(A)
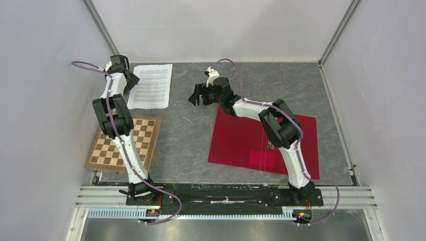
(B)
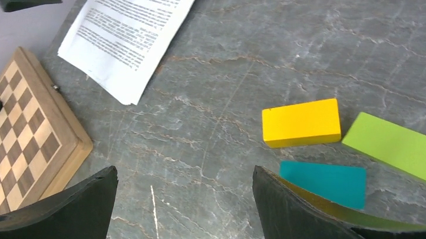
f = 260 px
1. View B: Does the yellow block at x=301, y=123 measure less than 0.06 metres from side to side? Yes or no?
yes
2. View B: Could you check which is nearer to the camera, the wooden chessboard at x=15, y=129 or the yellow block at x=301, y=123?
yellow block
